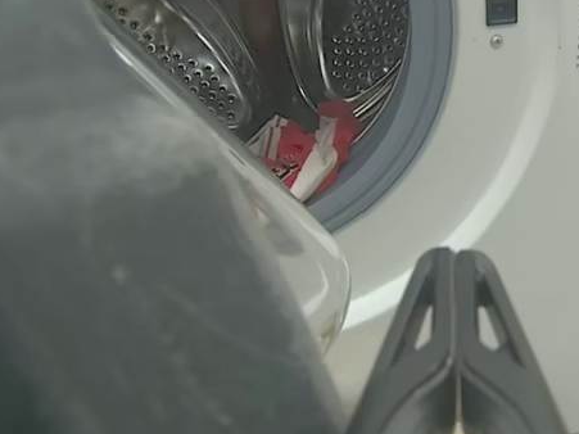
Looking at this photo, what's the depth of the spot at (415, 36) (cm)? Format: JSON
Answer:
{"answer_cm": 39.7}
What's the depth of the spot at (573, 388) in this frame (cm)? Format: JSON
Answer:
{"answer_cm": 54.0}
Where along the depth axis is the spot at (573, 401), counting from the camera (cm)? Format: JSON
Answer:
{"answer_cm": 54.9}
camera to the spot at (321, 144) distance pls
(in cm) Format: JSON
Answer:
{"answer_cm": 49.3}
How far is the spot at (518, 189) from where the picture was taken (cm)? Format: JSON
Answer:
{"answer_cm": 43.2}
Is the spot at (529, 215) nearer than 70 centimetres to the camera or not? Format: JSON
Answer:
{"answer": true}
